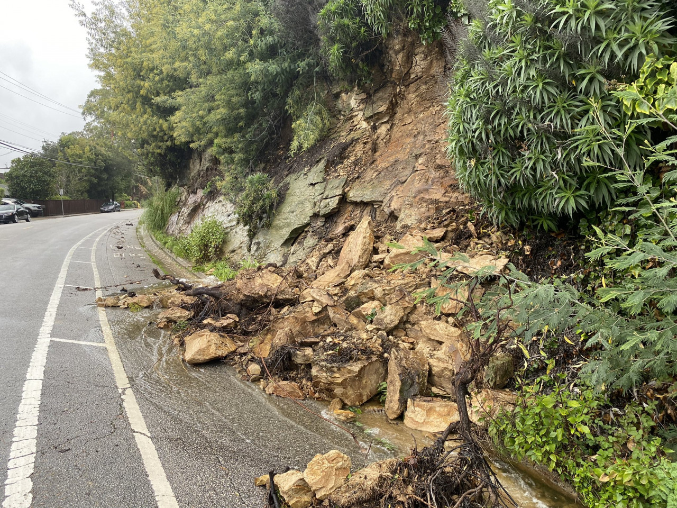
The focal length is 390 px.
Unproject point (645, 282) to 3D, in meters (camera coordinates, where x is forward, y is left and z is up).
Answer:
(2.79, -2.19, -0.21)

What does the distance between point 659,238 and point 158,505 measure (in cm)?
455

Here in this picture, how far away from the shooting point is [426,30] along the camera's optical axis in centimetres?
772

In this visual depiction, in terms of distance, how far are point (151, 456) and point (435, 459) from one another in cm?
246

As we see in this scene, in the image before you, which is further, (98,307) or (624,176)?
(98,307)

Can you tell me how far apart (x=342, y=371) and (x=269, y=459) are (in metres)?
1.38

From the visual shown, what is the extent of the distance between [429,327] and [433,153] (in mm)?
3990

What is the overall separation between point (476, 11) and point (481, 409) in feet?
16.0

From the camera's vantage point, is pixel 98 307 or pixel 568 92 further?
pixel 98 307

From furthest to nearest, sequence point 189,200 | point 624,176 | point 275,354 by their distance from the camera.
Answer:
point 189,200 > point 275,354 > point 624,176

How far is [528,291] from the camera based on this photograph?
2.95 meters

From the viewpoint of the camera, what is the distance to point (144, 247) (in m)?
17.0

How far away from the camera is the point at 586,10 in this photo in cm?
353

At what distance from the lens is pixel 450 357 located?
15.0 ft

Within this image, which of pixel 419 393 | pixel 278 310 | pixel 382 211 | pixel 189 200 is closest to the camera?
pixel 419 393

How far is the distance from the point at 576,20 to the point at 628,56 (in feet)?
1.89

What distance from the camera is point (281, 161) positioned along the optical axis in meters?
12.0

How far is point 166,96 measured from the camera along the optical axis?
16.3 m

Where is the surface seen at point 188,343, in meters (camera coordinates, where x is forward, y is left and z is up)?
(5.84, 2.24, -1.33)

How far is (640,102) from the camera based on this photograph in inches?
121

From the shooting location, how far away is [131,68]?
1819 cm

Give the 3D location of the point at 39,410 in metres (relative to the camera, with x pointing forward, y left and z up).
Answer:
(4.06, 3.10, -1.62)

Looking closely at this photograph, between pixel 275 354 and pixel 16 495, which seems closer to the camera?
pixel 16 495
